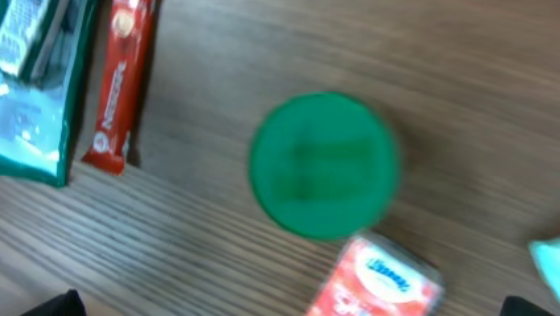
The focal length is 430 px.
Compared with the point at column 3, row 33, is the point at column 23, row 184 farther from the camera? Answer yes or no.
Yes
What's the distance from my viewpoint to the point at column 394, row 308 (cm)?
24.4
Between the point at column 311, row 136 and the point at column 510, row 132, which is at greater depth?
point at column 510, row 132
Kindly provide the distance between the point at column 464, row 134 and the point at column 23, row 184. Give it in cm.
33.1
